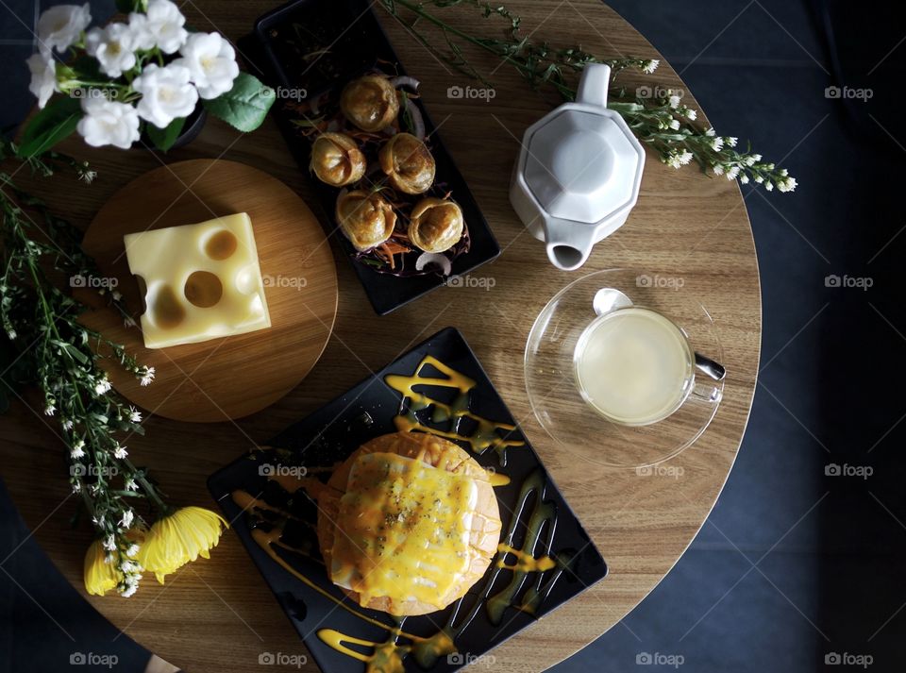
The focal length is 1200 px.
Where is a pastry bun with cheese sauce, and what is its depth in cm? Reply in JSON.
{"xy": [408, 523], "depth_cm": 81.4}
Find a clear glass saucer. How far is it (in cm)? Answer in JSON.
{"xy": [562, 377], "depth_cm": 86.6}
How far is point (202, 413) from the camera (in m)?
0.853
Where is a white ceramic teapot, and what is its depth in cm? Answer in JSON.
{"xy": [578, 173], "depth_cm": 79.9}
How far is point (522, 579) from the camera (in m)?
0.867
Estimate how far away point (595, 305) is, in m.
0.861
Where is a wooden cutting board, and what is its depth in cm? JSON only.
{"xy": [285, 290], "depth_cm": 86.2}
